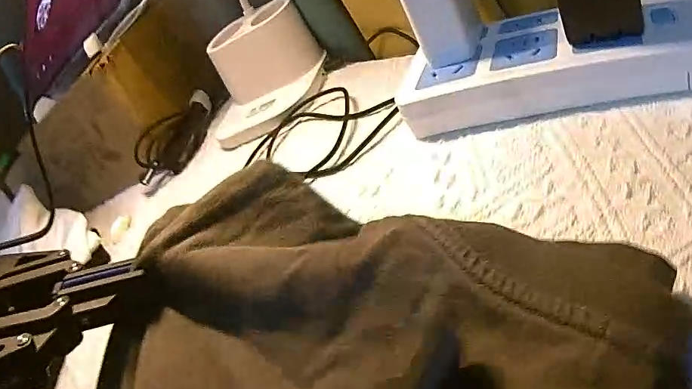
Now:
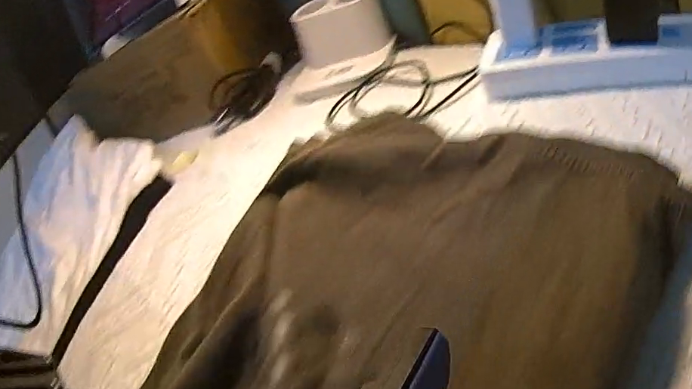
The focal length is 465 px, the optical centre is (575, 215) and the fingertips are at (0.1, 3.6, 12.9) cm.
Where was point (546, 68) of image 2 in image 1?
[485, 89]
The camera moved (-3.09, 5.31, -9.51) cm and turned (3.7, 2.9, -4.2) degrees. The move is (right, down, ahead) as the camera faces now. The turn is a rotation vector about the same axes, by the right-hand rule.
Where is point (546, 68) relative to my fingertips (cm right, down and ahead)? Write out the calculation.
Same point in image 1: (485, 89)
Lens distortion: small
Corrected for the turn = (485, 89) rotated by (-3.7, -2.9, 4.2) degrees = (470, 113)
Shift in x = 470 - 546 = -76 px
Pixels from centre = 470 - 575 = -105 px
Depth = (focal length * move right - pixels from centre * move ahead) / shift = (465 * (-3.09) - (-105) * (-9.51)) / (-76) = (-1436.85 - 998.55) / (-76) = -2435.4 / (-76) = 32.0 cm
Right of the camera: about -2.1 cm
Down from the camera: about -10.6 cm
Offset = (right, down, depth) - fingertips = (-2.1, -10.6, 32.0) - (0.1, 3.6, 12.9) = (-2.2, -14.2, 19.1) cm
Would the fingertips close on that exact spot? no
